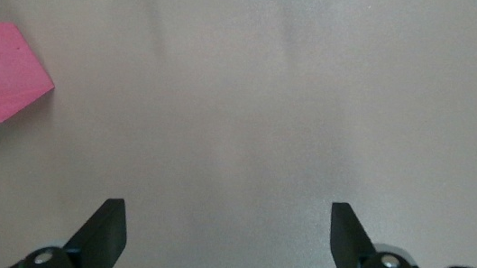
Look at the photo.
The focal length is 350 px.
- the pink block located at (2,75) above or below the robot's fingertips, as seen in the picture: above
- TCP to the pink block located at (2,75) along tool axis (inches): 3.1
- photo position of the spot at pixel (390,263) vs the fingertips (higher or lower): lower
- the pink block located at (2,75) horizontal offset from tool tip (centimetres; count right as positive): -16.0
